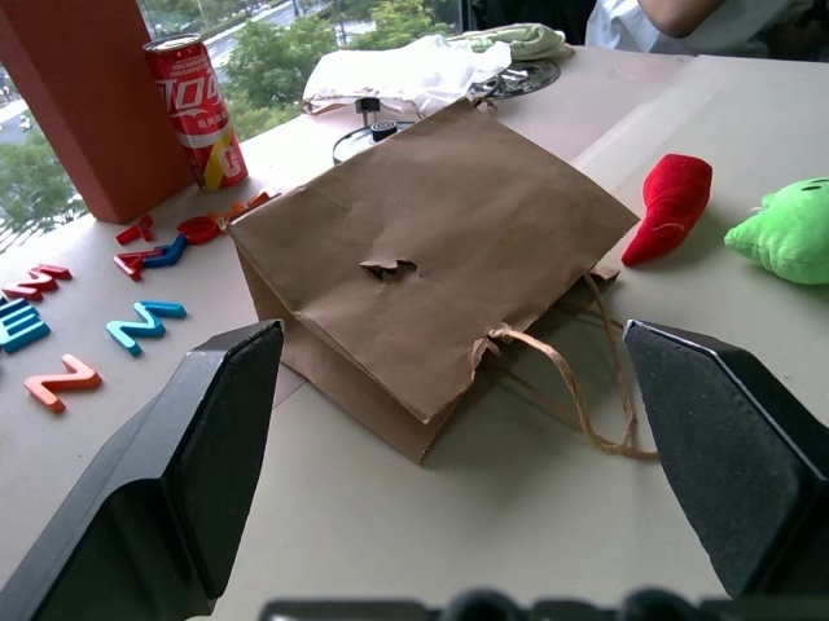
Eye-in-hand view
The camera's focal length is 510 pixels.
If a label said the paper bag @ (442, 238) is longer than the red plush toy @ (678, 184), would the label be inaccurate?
no
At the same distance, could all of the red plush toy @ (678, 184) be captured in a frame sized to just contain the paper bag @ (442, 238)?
yes
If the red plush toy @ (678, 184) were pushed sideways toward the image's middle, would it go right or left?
left
